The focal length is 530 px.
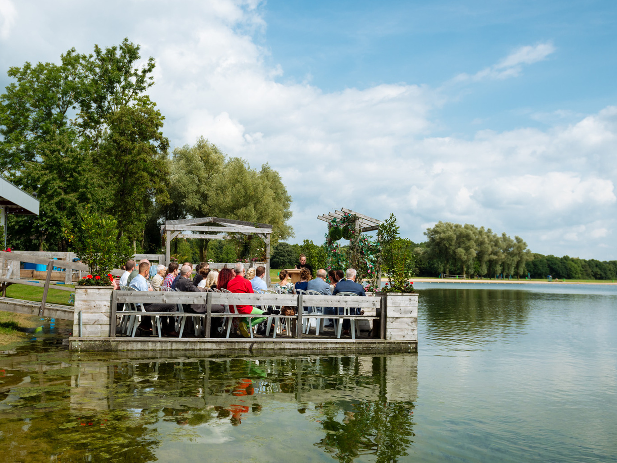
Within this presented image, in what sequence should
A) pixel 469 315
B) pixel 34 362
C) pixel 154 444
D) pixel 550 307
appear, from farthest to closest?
pixel 550 307 > pixel 469 315 > pixel 34 362 > pixel 154 444

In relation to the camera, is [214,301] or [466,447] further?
[214,301]

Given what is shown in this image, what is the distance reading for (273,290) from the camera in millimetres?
13038

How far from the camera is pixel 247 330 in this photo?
428 inches

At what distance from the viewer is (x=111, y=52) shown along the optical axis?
35051 millimetres

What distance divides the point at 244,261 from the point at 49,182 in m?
12.3

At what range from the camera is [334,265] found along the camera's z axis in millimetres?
18066

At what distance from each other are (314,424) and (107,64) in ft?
114

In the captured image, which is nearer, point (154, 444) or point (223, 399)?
point (154, 444)

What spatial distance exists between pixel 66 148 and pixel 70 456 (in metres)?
29.5

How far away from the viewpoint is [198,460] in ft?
15.1

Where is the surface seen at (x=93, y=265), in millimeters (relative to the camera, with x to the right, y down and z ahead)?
(-4233, 660, 10106)

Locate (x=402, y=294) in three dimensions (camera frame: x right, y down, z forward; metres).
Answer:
(1.96, 1.33, 11.26)

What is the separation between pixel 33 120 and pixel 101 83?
17.3 feet

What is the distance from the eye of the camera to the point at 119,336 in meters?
9.90

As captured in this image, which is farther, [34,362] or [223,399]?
[34,362]

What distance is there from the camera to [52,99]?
34.9 meters

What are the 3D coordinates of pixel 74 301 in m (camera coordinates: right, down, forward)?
(-4.38, 1.30, 9.60)

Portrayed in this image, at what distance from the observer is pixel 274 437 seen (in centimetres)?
539

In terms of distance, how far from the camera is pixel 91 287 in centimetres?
951

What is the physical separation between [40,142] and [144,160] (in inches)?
277

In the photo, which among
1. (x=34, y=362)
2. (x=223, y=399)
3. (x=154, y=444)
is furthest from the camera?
(x=34, y=362)

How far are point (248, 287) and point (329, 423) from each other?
488cm
